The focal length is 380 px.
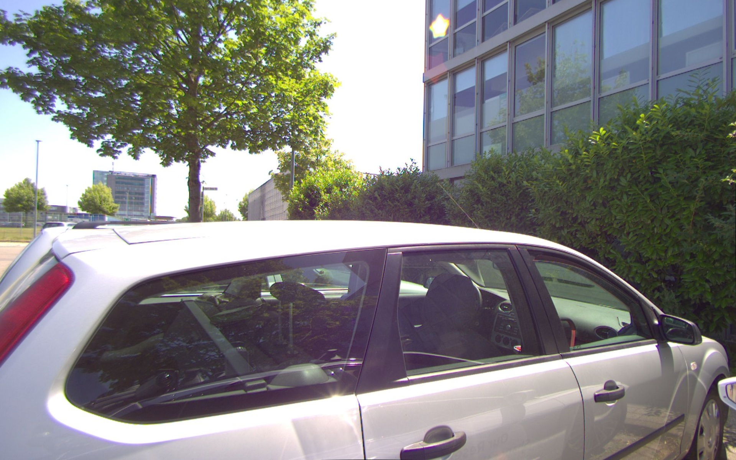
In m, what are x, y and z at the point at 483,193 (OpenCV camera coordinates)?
(2.18, -0.73, 7.26)

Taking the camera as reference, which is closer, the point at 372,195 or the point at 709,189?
the point at 709,189

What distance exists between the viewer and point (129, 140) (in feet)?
37.0

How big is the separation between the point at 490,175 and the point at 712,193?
13.1 ft

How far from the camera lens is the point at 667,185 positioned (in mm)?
4451

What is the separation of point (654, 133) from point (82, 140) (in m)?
11.8

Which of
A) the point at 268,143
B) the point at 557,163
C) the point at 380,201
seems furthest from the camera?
the point at 268,143

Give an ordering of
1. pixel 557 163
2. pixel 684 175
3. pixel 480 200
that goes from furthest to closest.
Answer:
pixel 480 200 → pixel 557 163 → pixel 684 175

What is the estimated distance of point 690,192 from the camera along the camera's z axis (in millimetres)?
4042

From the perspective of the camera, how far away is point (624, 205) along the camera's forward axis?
15.5 ft

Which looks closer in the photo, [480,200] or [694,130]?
[694,130]

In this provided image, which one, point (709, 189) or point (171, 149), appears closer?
point (709, 189)

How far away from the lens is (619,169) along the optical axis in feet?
16.0

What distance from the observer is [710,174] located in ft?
13.0

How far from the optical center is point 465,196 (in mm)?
7840

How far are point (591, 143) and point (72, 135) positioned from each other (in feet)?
35.1

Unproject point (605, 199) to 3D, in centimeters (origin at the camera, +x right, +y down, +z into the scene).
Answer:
(315, -43, 508)

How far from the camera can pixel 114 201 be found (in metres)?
75.2

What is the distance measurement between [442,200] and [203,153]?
6.03 m

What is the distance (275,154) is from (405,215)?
1304 centimetres

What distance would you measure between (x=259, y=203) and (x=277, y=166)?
4364 cm

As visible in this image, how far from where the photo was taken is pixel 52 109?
8555mm

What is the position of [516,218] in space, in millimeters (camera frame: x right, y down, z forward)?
(2706, -262, 7006)
